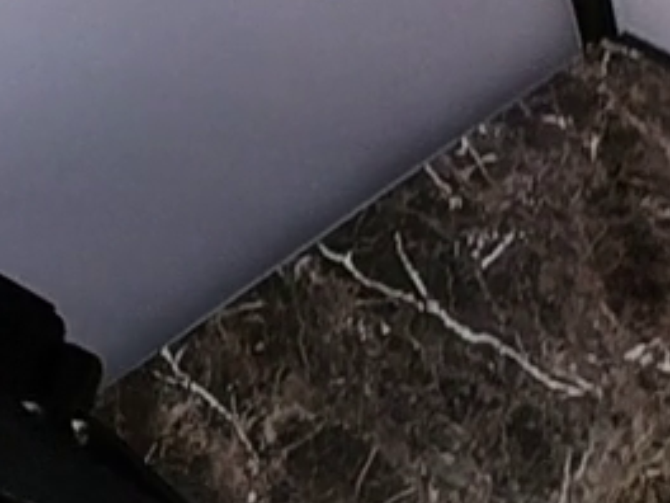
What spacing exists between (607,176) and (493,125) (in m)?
0.131

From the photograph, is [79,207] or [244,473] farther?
[79,207]

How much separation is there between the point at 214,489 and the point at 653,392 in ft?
1.041

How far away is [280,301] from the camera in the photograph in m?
0.722

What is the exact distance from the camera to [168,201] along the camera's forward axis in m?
0.723

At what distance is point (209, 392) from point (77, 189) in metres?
0.194

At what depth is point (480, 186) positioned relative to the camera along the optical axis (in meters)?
0.730

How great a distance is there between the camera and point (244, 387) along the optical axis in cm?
67.2

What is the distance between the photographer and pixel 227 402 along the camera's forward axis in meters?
0.666

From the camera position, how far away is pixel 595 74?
0.778m

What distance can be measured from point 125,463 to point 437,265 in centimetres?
51.1

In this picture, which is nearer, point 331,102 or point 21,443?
point 21,443

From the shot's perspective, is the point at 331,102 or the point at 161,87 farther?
the point at 331,102

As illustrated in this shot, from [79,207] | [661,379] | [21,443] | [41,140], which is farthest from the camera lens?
[79,207]

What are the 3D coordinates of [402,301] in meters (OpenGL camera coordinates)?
(0.052, -0.038, -0.675)

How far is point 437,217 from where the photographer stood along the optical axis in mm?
722

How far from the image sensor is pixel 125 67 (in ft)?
2.121

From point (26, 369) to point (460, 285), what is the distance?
0.493m

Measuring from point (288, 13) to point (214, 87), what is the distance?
0.086 meters

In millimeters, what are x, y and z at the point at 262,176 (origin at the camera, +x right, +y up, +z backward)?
(-63, 65, -756)

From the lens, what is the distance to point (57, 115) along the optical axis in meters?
0.636

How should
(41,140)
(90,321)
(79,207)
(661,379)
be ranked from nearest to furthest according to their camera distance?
(661,379) → (41,140) → (79,207) → (90,321)

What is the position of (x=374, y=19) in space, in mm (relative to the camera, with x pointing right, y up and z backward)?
(36, 201, -736)
